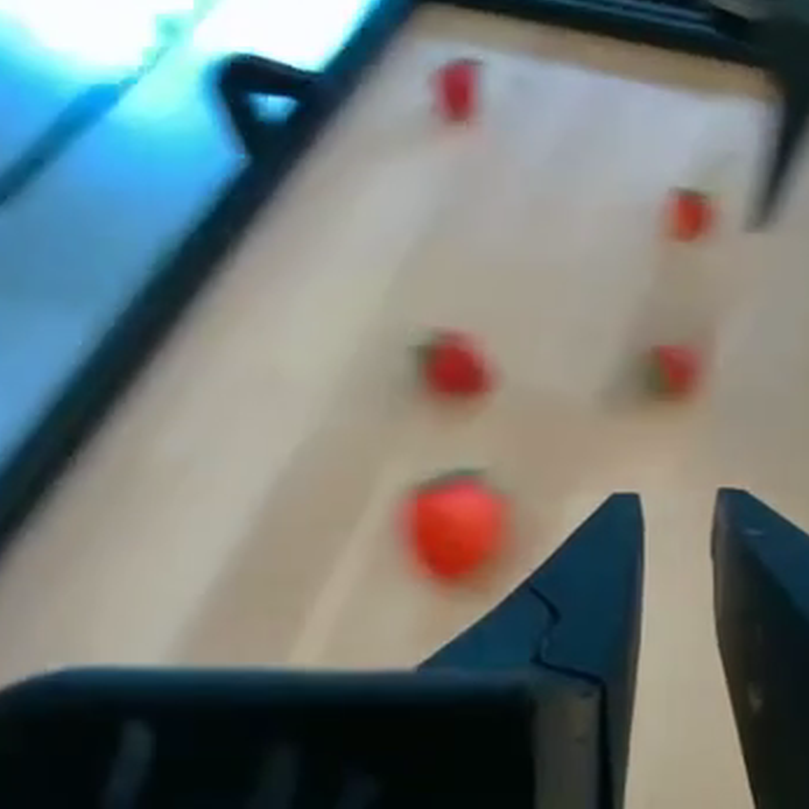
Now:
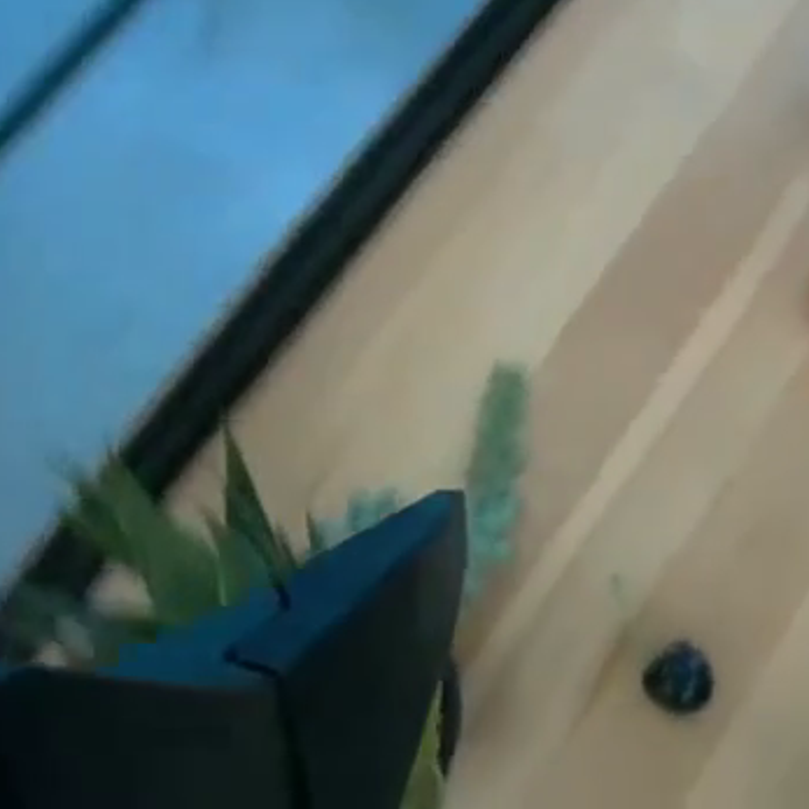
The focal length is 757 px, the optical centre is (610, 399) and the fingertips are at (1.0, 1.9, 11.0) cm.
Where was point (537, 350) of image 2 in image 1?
[157, 647]
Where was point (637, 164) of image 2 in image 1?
[247, 465]
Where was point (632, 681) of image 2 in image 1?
out of view
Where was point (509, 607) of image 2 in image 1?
out of view
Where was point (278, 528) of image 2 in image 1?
out of view
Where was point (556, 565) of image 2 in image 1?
out of view
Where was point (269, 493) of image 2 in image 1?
out of view
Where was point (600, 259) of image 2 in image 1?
[217, 556]
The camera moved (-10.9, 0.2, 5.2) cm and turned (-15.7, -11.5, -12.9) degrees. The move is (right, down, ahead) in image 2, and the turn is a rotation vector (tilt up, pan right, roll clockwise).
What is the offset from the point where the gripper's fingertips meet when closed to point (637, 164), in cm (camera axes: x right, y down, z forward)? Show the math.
Match in image 1: (247, 465)
Lens distortion: small
With the camera's turn undone = (247, 465) rotated by (15.7, 11.5, 12.9) degrees = (430, 196)
Disparity in x = 430 - 637 = -207 px
Pixels from centre = 430 - 610 = -180 px
Depth = (focal length · move right - pixels from centre · move ahead) / disparity = (757 · (-10.9) - (-180) · 5.2) / (-207) = (-8251.3 - (-936)) / (-207) = -7315.3 / (-207) = 35.3 cm
Right of the camera = (x - centre x) · depth / focal length = (637 - 610) · 35.3 / 757 = 1.3 cm
Down from the camera = (y - centre y) · depth / focal length = (164 - 399) · 35.3 / 757 = -11.0 cm
From the fingertips = (right, down, depth) - fingertips = (1.3, -11.0, 35.3) - (1.0, 1.9, 11.0) = (0.3, -12.9, 24.3) cm
If I closed now, would that point be between the fingertips? no
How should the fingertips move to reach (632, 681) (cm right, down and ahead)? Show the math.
Match in image 1: out of view, so can't triangulate
Depth ≈ 28.1 cm
Right of the camera = (x - centre x) · depth / focal length = (632 - 610) · 28.1 / 757 = 0.8 cm
Down from the camera = (y - centre y) · depth / focal length = (681 - 399) · 28.1 / 757 = 10.5 cm
From the fingertips = (right, down, depth) - fingertips = (0.8, 10.5, 28.1) - (1.0, 1.9, 11.0) = (-0.2, 8.6, 17.1) cm
If I closed now, would that point be between the fingertips? no
